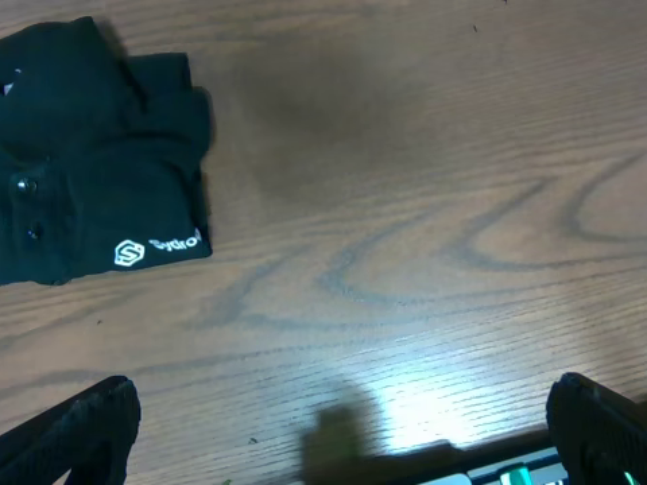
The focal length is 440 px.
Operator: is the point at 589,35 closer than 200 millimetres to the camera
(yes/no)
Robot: no
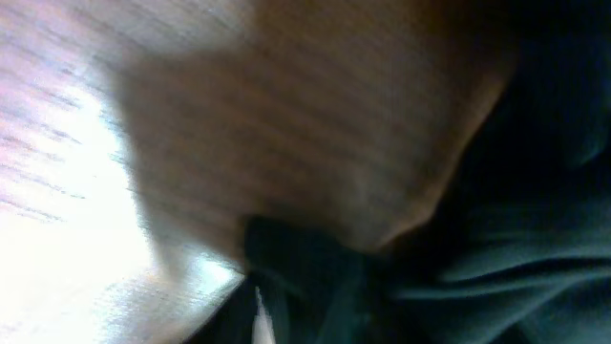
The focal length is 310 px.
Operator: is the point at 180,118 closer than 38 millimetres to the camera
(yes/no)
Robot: no
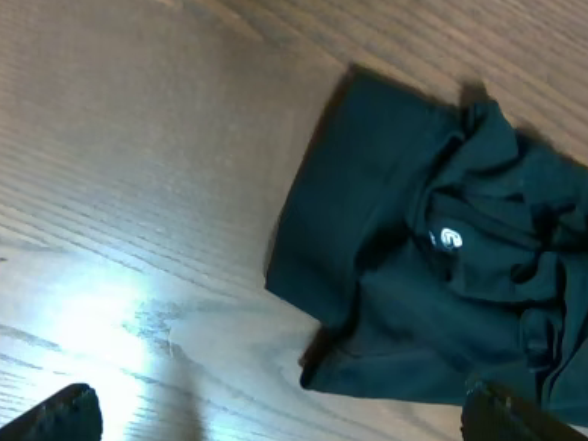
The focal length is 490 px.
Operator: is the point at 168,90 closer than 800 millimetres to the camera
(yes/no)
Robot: yes
